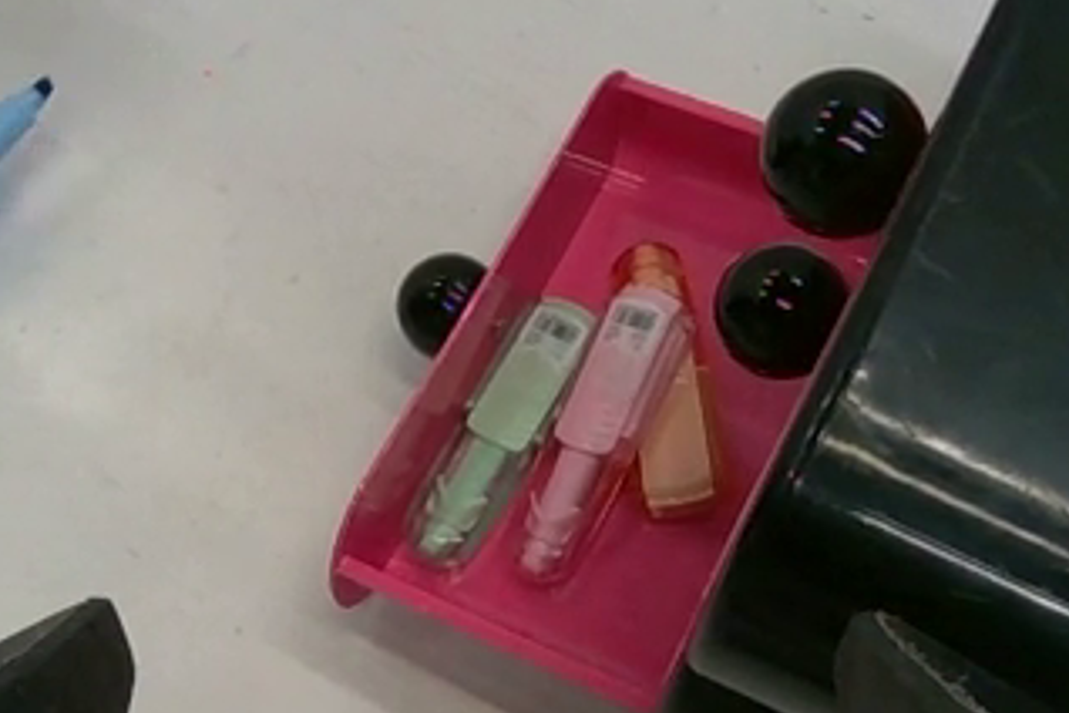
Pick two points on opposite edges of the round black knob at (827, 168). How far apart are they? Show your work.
Real size ~ 2.9 cm
Edge pixels: (800, 224), (874, 76)
Size in pixels = sqrt((874 - 800)**2 + (224 - 76)**2) = 165 px
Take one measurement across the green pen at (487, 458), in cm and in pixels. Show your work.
Real size ~ 8.1 cm
Edge pixels: (434, 562), (567, 305)
Size in pixels = sqrt((567 - 434)**2 + (562 - 305)**2) = 289 px
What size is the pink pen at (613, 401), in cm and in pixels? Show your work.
Real size ~ 8.3 cm
Edge pixels: (535, 577), (663, 292)
Size in pixels = sqrt((663 - 535)**2 + (577 - 292)**2) = 312 px
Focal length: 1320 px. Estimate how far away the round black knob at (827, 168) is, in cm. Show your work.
Distance from the camera = focal length * real size / size in pixels = 1320 * 2.9 / 165 = 23.2 cm
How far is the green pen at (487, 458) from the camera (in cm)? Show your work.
Distance from the camera = focal length * real size / size in pixels = 1320 * 8.1 / 289 = 37.0 cm
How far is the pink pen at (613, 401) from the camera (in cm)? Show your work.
Distance from the camera = focal length * real size / size in pixels = 1320 * 8.3 / 312 = 35.1 cm
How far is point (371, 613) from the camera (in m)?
0.362
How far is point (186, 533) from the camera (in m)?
0.369
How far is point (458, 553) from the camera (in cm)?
35.2
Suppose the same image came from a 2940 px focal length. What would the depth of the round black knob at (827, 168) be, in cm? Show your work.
Distance from the camera = focal length * real size / size in pixels = 2940 * 2.9 / 165 = 51.7 cm
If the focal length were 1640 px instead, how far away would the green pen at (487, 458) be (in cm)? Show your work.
Distance from the camera = focal length * real size / size in pixels = 1640 * 8.1 / 289 = 46.0 cm
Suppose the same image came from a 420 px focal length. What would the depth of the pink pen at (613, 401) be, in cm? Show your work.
Distance from the camera = focal length * real size / size in pixels = 420 * 8.3 / 312 = 11.2 cm
